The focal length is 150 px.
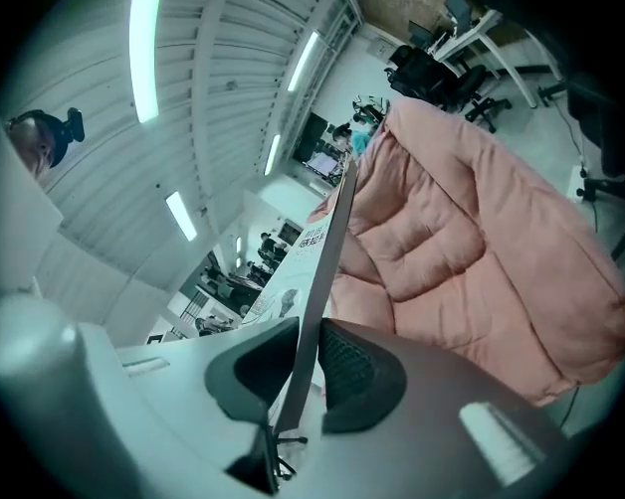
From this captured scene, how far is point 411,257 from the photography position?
456 mm

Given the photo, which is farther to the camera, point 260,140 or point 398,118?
point 260,140

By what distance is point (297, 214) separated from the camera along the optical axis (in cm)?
403.3

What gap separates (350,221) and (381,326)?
37.3cm

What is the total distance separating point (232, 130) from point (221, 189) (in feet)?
4.304

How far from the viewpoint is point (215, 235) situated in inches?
148.41

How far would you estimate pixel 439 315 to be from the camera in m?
0.333

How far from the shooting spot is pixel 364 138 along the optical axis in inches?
59.00

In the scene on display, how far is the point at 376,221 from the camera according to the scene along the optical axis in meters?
0.516

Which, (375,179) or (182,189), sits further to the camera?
(182,189)

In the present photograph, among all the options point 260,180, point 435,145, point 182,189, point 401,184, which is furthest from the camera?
point 260,180

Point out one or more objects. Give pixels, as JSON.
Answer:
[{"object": "seat", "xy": [463, 254]}, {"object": "thin book", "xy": [319, 284]}]

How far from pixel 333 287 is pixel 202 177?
2.902 meters

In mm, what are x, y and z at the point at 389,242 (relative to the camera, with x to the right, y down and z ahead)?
(268, -25, 494)

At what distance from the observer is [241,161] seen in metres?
2.994

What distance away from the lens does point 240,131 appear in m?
2.284

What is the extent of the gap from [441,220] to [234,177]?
3936 mm

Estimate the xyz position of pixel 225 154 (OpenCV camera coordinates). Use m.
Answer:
(-1.683, -1.834, 2.386)
